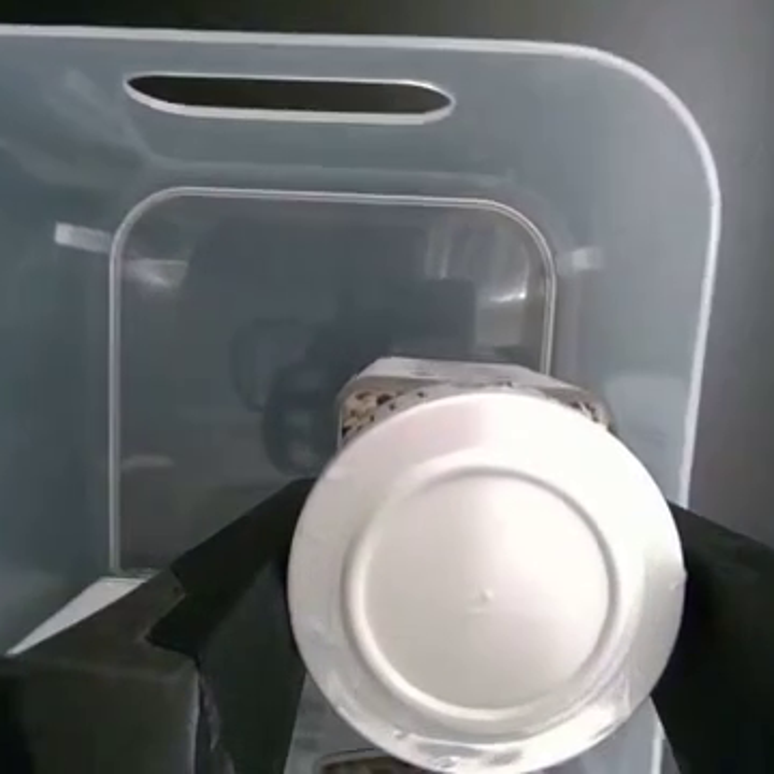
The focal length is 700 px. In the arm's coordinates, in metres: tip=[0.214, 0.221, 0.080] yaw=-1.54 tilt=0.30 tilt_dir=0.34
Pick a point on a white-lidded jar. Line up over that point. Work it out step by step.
White-lidded jar: at (489, 570)
Spot straight below the gripper: (458, 510)
Error right in the picture ≈ 0.004 m
Error up in the picture ≈ -0.002 m
Picture right, in the arm's axes = (cos(yaw), sin(yaw)) = (cos(-1.54), sin(-1.54)) = (0.031, -1.000)
Picture up, in the arm's axes = (-sin(yaw), cos(yaw)) = (1.000, 0.031)
Move = error right × picture right + error up × picture up = 0.004 × (0.031, -1.000) + (-0.002) × (1.000, 0.031) = (-0.002, -0.004) m
Goal = tip + move = (0.214, 0.221) + (-0.002, -0.004) = (0.212, 0.217) m
Length of the move = √((-0.002)² + (-0.004)²) = 0.004 m
Lined up already (within 0.02 m)? 0.004 < 0.02, so yes
